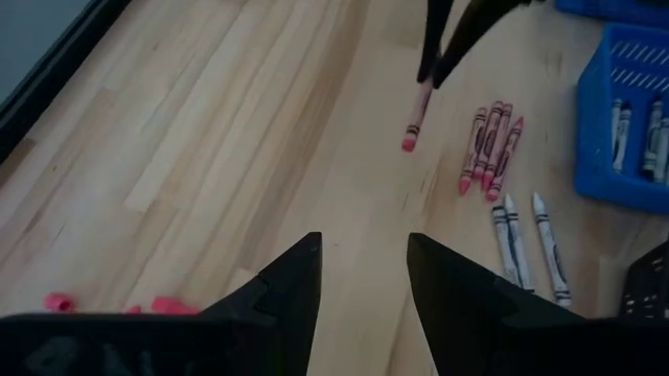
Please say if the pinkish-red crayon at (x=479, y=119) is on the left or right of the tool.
right
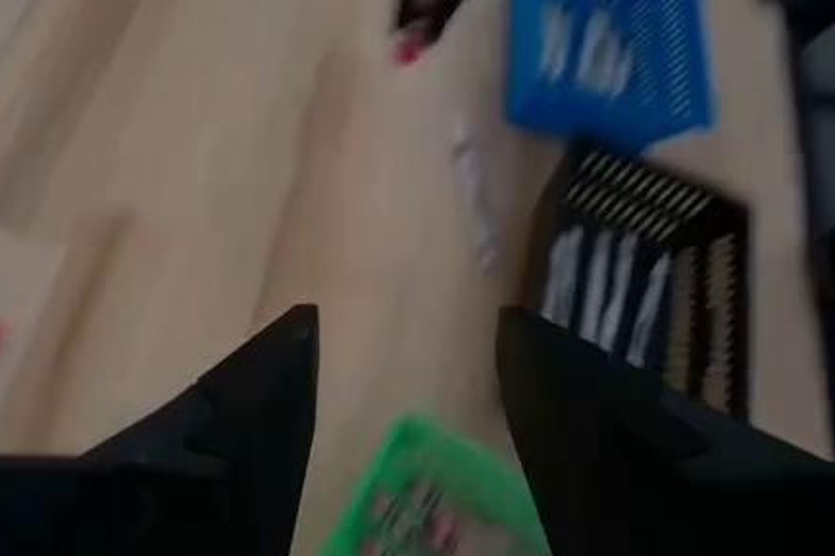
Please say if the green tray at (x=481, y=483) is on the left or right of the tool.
right
